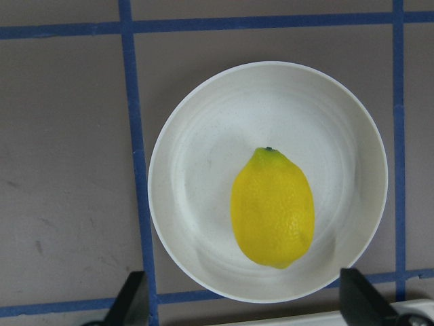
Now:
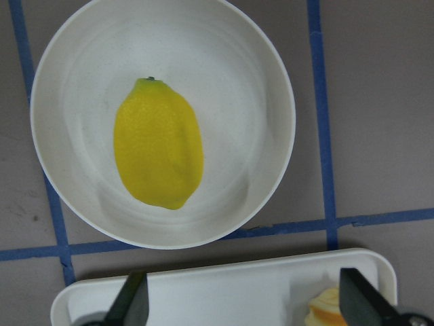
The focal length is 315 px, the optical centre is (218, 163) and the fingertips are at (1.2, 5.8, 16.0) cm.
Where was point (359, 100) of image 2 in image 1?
[431, 166]
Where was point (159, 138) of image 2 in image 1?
[288, 209]
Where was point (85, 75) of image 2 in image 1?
[193, 136]
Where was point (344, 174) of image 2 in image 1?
[415, 231]
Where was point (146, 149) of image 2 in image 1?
[275, 218]
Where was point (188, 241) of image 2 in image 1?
[282, 295]
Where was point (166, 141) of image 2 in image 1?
[293, 212]
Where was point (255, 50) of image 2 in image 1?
[352, 121]
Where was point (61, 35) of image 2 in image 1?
[186, 103]
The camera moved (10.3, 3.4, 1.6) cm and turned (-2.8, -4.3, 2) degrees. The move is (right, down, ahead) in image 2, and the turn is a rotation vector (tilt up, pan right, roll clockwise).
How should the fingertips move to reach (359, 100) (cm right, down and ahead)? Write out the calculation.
In image 1: (431, 166)
Lens distortion: small
Corrected for the turn = (431, 166) rotated by (2.8, 4.3, -2) degrees = (467, 142)
Parallax in x = 467 − 359 = 108 px
Pixels from centre = 467 − 218 = 249 px
Depth = (focal length × move right − pixels from centre × move ahead) ÷ parallax = (315 × 10.3 − 249 × 1.6) ÷ 108 = (3244.5 − 398.4) ÷ 108 = 2846.1 ÷ 108 = 26.4 cm
Right of the camera = (x − centre x) × depth ÷ focal length = (359 − 218) × 26.4 ÷ 315 = 11.8 cm
Down from the camera = (y − centre y) × depth ÷ focal length = (100 − 163) × 26.4 ÷ 315 = -5.3 cm
From the fingertips = (right, down, depth) − fingertips = (11.8, -5.3, 26.4) − (1.2, 5.8, 16.0) = (10.6, -11.1, 10.4) cm
If I closed now, would that point be between the fingertips? no
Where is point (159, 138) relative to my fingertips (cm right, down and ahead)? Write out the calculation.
In image 1: (288, 209)
Lens distortion: small
Corrected for the turn = (288, 209) rotated by (2.8, 4.3, -2) degrees = (314, 191)
Parallax in x = 314 − 159 = 155 px
Pixels from centre = 314 − 218 = 96 px
Depth = (focal length × move right − pixels from centre × move ahead) ÷ parallax = (315 × 10.3 − 96 × 1.6) ÷ 155 = (3244.5 − 153.6) ÷ 155 = 3090.9 ÷ 155 = 19.9 cm
Right of the camera = (x − centre x) × depth ÷ focal length = (159 − 218) × 19.9 ÷ 315 = -3.7 cm
Down from the camera = (y − centre y) × depth ÷ focal length = (138 − 163) × 19.9 ÷ 315 = -1.6 cm
From the fingertips = (right, down, depth) − fingertips = (-3.7, -1.6, 19.9) − (1.2, 5.8, 16.0) = (-4.9, -7.4, 3.9) cm
If I closed now, would that point be between the fingertips? no
